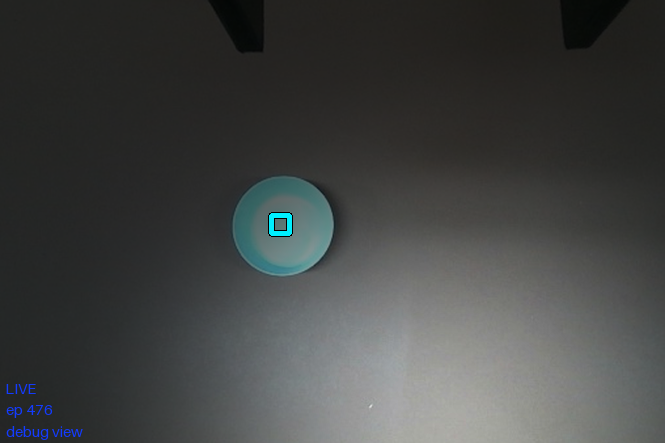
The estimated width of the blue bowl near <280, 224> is 4.8 inches.
